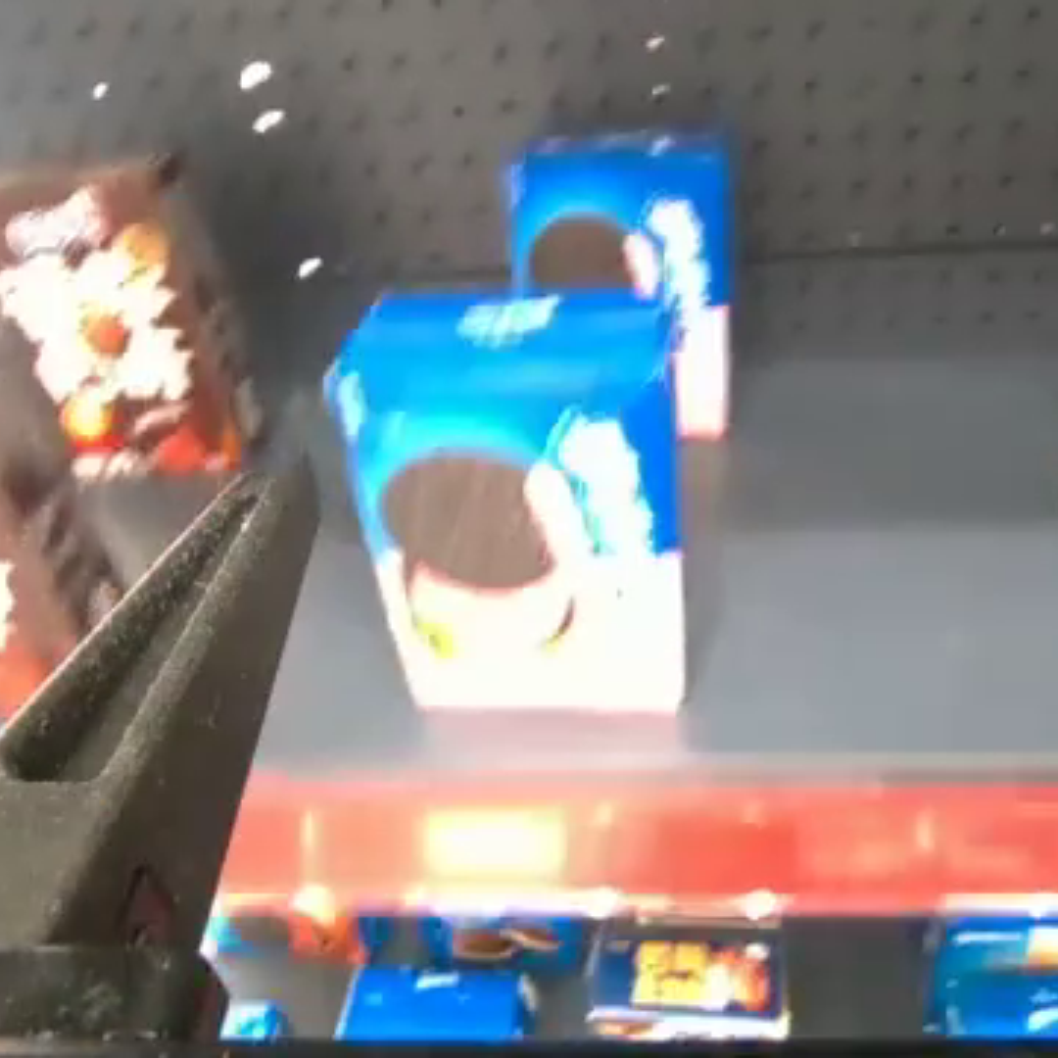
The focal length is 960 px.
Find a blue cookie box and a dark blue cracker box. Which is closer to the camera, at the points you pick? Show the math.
Blue cookie box: pixel (412, 1003), depth ≈ 58.6 cm
Dark blue cracker box: pixel (612, 195), depth ≈ 43.2 cm
Comparison: 43.2 < 58.6
Closer: dark blue cracker box
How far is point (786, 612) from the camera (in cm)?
37.4
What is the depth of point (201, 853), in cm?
8.6
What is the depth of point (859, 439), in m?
0.465
